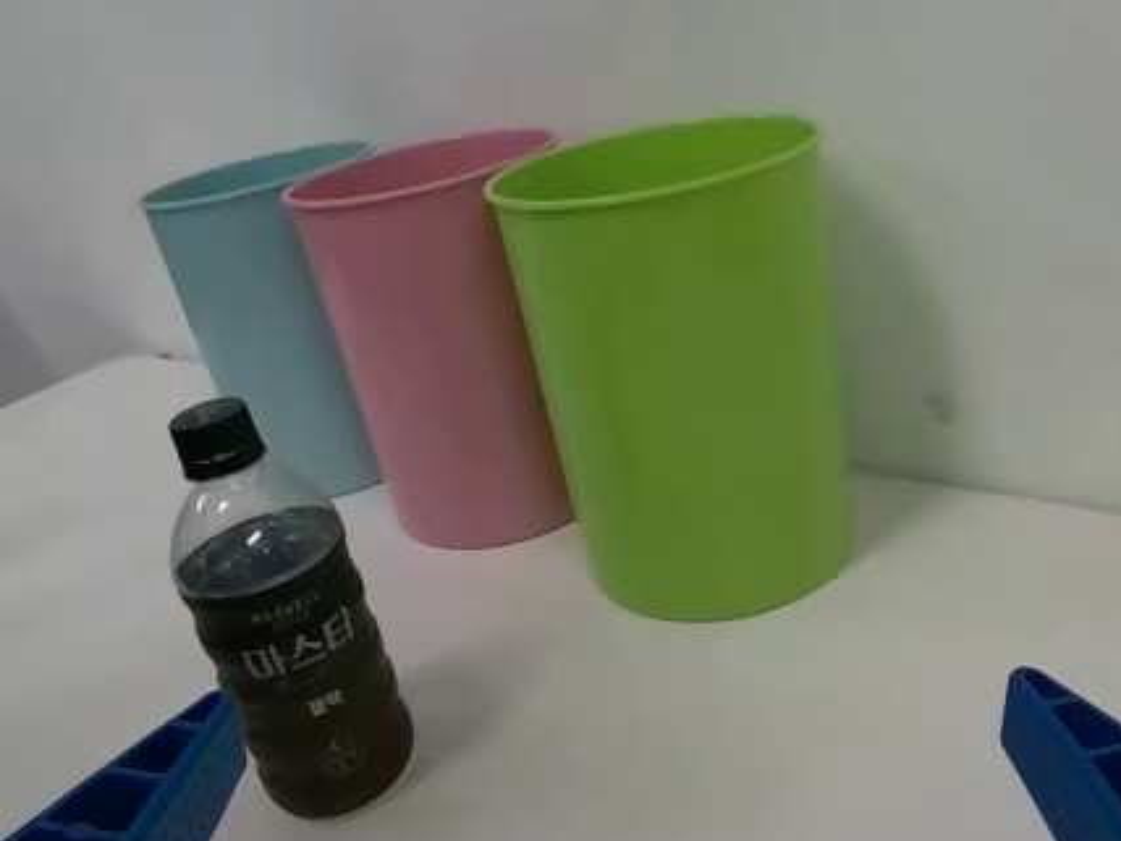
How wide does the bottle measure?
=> 0.066 meters.
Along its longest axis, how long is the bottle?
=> 0.186 meters.
